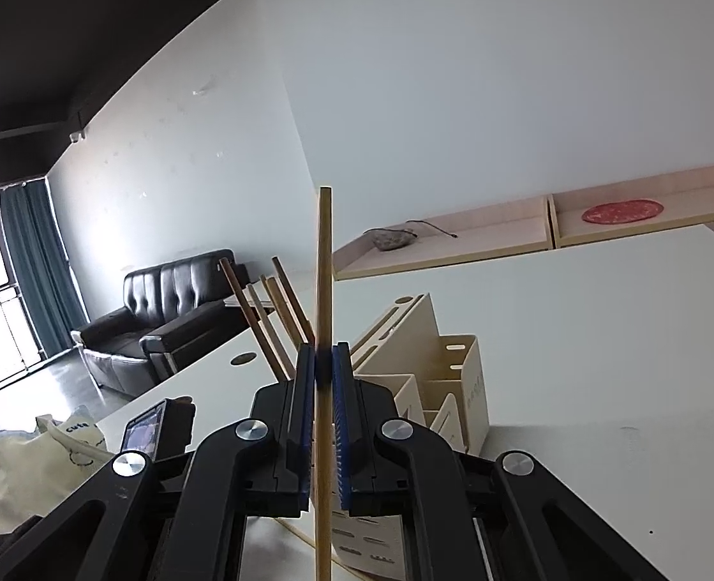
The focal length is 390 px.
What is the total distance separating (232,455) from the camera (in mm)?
73

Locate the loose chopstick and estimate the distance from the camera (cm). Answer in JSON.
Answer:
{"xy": [340, 563], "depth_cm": 26.8}

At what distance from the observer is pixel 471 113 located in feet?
4.286

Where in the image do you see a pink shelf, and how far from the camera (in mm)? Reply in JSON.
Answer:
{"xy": [547, 232], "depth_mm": 1032}

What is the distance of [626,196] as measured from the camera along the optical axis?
112.4 centimetres

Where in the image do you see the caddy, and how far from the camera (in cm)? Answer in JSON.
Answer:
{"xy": [449, 384], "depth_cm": 30.1}

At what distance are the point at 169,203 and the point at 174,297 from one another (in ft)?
2.264

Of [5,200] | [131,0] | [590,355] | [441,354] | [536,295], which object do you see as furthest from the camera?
[5,200]

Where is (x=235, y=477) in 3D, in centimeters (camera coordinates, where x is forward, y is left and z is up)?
(6.8, 2.3, -3.7)

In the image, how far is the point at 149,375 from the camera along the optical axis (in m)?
1.974

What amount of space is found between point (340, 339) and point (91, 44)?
10.380 feet

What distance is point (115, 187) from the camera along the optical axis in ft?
9.383

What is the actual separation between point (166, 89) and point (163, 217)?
3.147 ft

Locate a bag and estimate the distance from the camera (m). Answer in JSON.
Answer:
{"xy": [22, 469], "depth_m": 0.314}

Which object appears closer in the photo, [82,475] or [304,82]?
[82,475]

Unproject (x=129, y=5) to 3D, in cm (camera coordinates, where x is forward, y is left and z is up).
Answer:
(182.2, 152.9, 195.5)

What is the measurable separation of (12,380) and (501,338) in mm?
5236

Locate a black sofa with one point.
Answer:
[170, 315]

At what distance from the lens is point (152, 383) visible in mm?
1989

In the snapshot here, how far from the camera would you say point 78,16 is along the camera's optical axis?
1690 mm

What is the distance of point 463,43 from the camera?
1.207 m

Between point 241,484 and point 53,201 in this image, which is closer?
point 241,484
